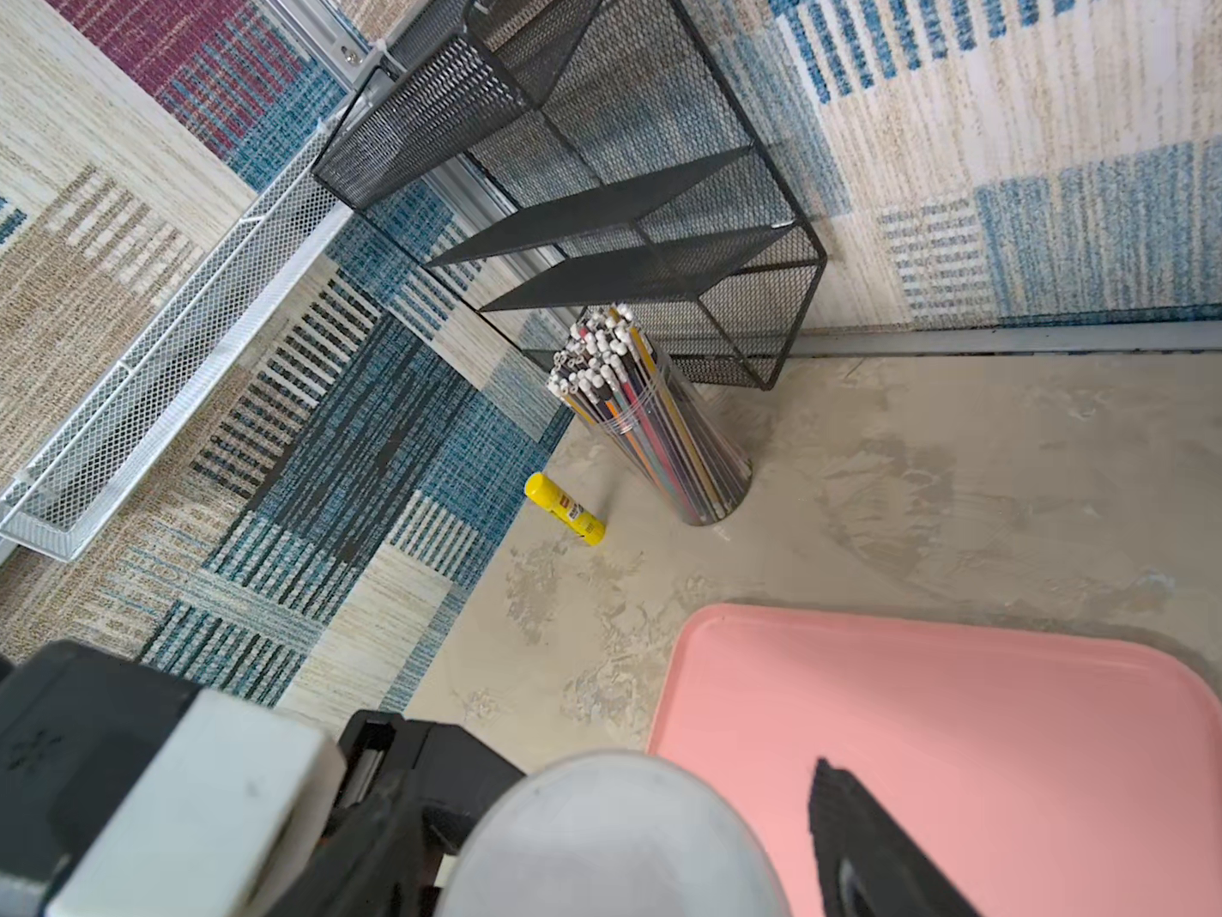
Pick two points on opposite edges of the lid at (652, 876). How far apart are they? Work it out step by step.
Real size: about 5.0 cm
Edges: (448, 876), (777, 876)
Size in the image = 777 - 448 = 329 px
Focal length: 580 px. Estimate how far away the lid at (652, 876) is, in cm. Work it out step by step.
Distance = focal length * real size / size in the image = 580 * 5.0 / 329 = 8.8 cm
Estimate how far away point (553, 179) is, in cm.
59.6
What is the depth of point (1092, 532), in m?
0.337
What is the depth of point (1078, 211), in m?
0.368
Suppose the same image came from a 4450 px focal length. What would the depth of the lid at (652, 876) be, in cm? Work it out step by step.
Distance = focal length * real size / size in the image = 4450 * 5.0 / 329 = 67.6 cm
